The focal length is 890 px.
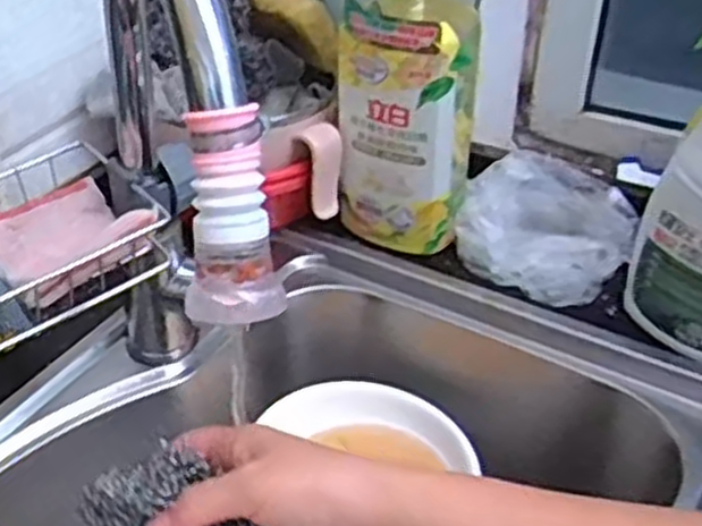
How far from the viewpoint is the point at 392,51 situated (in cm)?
63.2

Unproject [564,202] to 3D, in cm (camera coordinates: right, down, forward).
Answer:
(15.7, -4.5, 72.2)

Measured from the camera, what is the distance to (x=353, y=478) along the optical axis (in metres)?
0.39

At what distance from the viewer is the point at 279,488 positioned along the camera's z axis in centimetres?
38.2

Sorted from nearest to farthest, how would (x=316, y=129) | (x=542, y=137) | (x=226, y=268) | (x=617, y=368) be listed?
1. (x=226, y=268)
2. (x=617, y=368)
3. (x=316, y=129)
4. (x=542, y=137)

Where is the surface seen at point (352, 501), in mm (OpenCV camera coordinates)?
(-1, 102, 381)

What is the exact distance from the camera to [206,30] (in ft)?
1.09

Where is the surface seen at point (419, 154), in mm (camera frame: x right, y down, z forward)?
(45, -78, 665)

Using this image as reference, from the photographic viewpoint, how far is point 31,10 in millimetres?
629

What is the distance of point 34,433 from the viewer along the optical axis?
587 millimetres

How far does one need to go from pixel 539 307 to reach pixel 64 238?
0.34 meters

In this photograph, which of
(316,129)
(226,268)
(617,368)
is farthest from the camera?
(316,129)

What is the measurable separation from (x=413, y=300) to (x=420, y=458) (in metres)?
0.12

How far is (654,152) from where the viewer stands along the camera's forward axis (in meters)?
0.81

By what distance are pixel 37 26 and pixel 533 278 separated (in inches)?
16.33

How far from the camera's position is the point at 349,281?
70.1cm

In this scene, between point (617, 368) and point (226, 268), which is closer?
point (226, 268)

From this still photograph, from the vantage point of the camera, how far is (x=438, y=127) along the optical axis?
0.65m

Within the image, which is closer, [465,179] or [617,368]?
[617,368]

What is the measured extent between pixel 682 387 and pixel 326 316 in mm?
249

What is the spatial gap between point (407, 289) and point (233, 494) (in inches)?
12.97

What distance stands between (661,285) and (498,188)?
0.15 metres
